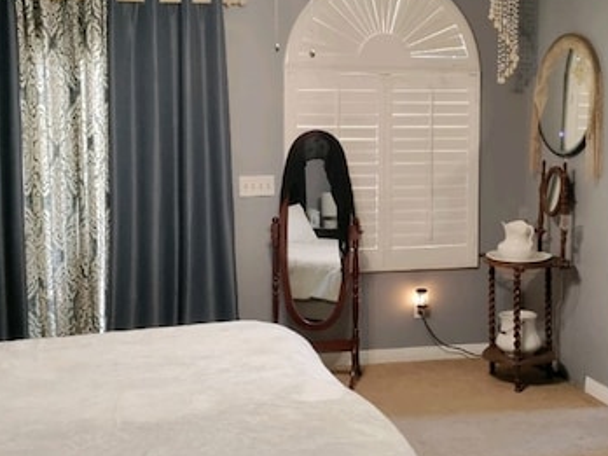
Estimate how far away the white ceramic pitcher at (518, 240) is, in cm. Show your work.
Edges: (516, 219), (516, 261)
True size ≈ 22.7 cm
Size in the image = 261 − 219 = 42 px
Focal length ≈ 780 px
Depth = focal length × true size ÷ size in the image = 780 × 22.7 ÷ 42 = 421.6 cm
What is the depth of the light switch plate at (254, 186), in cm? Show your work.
Edges: (238, 186), (275, 185)
True size ≈ 21.3 cm
Size in the image = √((275 − 238)² + (186 − 185)²) = 37 px
Depth = focal length × true size ÷ size in the image = 780 × 21.3 ÷ 37 = 449.0 cm
